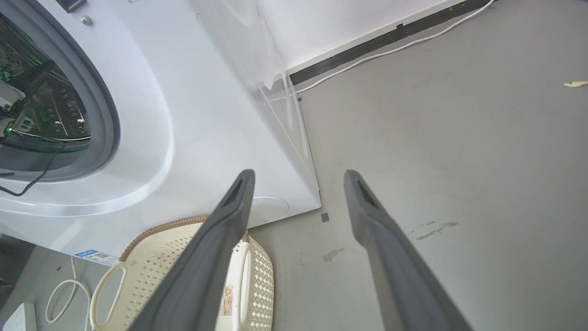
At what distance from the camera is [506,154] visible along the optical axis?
1.401ft

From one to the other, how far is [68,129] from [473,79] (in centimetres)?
92.3

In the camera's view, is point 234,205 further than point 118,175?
No

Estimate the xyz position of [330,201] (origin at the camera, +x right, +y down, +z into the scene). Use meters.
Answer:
(0.089, 0.087, 0.516)

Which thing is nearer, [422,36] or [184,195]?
[184,195]

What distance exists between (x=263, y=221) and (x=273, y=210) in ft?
0.156

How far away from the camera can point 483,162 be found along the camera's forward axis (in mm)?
435

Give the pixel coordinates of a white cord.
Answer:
[392, 51]

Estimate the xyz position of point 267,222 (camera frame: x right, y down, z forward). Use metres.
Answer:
(-0.054, 0.132, 0.500)

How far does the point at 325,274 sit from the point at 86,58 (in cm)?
47.2

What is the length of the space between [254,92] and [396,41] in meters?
0.697

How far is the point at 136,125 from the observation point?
0.292 metres

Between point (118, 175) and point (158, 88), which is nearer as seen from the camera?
point (158, 88)

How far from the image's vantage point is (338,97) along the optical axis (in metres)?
0.715

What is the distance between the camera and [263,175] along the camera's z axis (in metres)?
0.366

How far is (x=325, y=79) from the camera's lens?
2.619 feet

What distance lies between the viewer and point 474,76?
55.8 centimetres

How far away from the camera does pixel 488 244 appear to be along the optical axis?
0.359 meters
